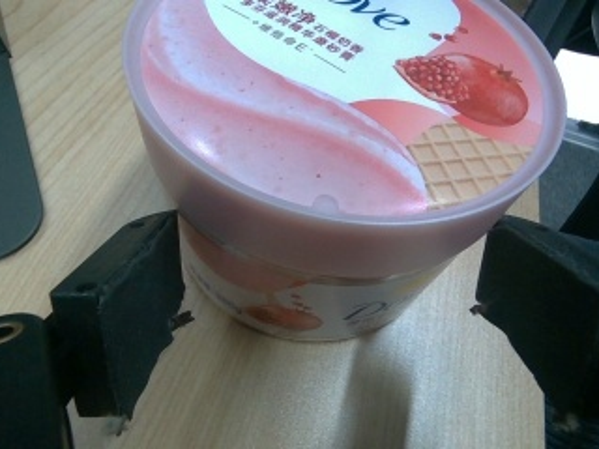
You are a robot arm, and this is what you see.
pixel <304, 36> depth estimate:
83mm
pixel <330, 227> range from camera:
63mm
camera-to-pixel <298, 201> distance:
64mm
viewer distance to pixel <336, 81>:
78mm
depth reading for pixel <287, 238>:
67mm
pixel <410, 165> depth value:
69mm
